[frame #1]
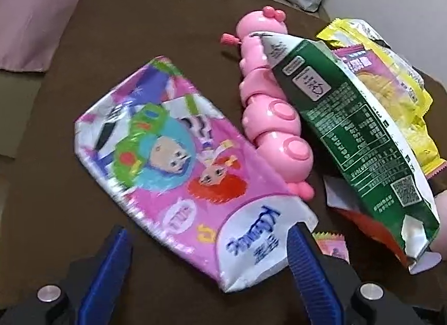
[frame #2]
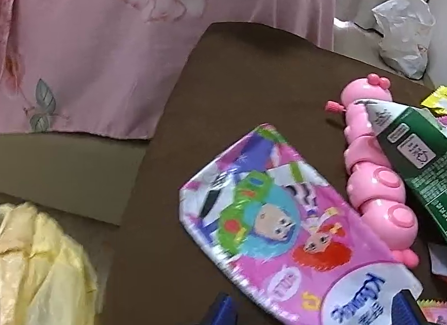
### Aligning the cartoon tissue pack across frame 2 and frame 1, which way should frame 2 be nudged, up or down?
up

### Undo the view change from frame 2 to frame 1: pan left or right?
left

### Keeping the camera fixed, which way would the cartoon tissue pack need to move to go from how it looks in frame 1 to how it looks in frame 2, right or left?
right

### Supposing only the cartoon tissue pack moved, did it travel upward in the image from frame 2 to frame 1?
yes

